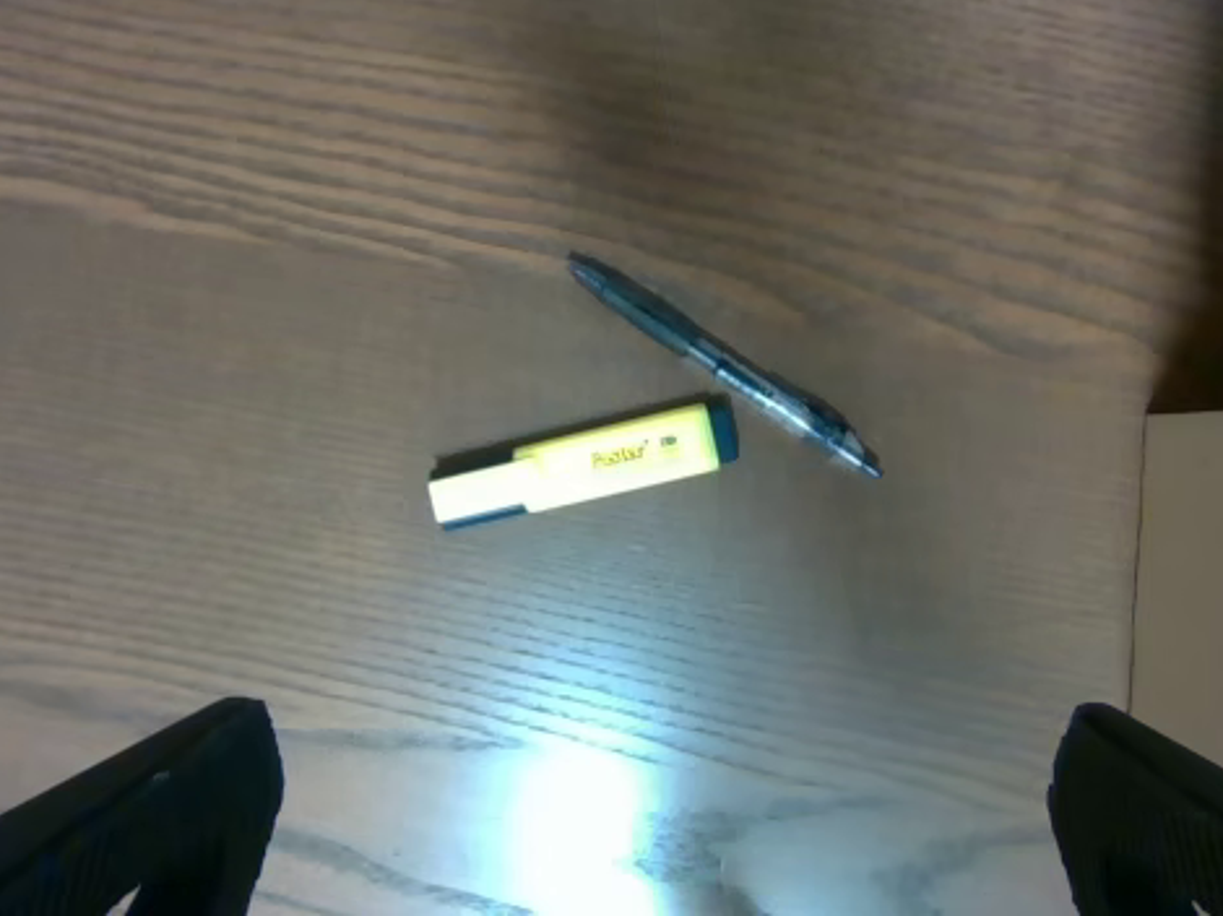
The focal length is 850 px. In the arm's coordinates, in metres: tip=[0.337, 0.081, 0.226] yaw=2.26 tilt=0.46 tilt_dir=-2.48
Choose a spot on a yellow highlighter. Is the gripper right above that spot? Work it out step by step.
Yellow highlighter: at (667, 446)
Where the gripper would land: (647, 539)
Gap right in the picture: about 0.007 m
Gap up in the picture: about 0.037 m
Picture right, in the arm's axes = (cos(yaw), sin(yaw)) = (cos(2.26), sin(2.26)) = (-0.636, 0.772)
Picture up, in the arm's axes = (-sin(yaw), cos(yaw)) = (-0.772, -0.636)
Move = gap right * picture right + gap up * picture up = 0.007 * (-0.636, 0.772) + 0.037 * (-0.772, -0.636) = (-0.033, -0.018) m
Target = tip + move = (0.337, 0.081) + (-0.033, -0.018) = (0.304, 0.063) m
Length of the move = sqrt((-0.033)^2 + (-0.018)^2) = 0.038 m
Lined up (within 0.02 m)? 0.038 >= 0.02, so no
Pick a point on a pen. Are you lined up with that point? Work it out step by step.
Pen: at (805, 417)
Where the gripper would land: (647, 539)
Gap right in the picture: about 0.059 m
Gap up in the picture: about 0.048 m
Picture right, in the arm's axes = (cos(yaw), sin(yaw)) = (cos(2.26), sin(2.26)) = (-0.636, 0.772)
Picture up, in the arm's axes = (-sin(yaw), cos(yaw)) = (-0.772, -0.636)
Move = gap right * picture right + gap up * picture up = 0.059 * (-0.636, 0.772) + 0.048 * (-0.772, -0.636) = (-0.075, 0.015) m
Target = tip + move = (0.337, 0.081) + (-0.075, 0.015) = (0.262, 0.096) m
Length of the move = sqrt((-0.075)^2 + 0.015^2) = 0.076 m
Lined up (within 0.02 m)? 0.076 >= 0.02, so no
